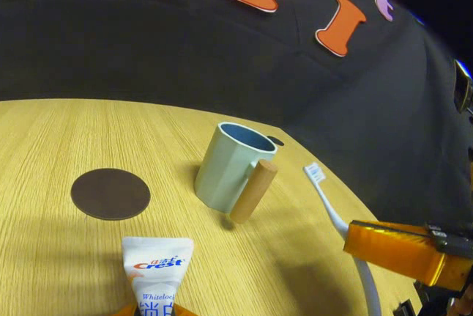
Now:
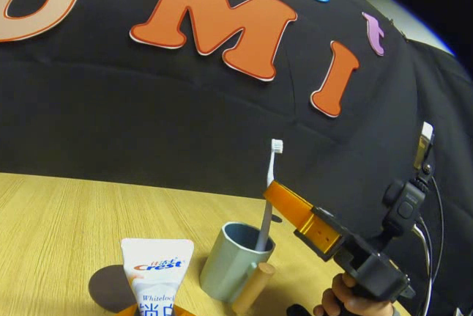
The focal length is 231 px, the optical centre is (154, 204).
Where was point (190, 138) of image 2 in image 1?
[186, 56]
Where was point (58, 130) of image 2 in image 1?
[47, 54]
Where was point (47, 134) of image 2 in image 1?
[36, 58]
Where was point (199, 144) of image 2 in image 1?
[196, 64]
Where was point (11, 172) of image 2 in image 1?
[0, 102]
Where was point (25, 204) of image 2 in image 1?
[12, 124]
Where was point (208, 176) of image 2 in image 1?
[206, 97]
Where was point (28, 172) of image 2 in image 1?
[18, 99]
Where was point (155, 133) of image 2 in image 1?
[149, 51]
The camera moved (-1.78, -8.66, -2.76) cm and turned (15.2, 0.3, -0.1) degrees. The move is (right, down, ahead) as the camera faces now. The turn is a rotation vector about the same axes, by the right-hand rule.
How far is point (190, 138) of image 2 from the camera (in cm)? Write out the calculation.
Same point in image 1: (186, 56)
Lens distortion: too large to triangulate
Depth ≈ 62.2 cm
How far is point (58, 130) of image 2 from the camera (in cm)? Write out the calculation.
Same point in image 1: (47, 54)
Lens distortion: too large to triangulate
Depth ≈ 54.9 cm
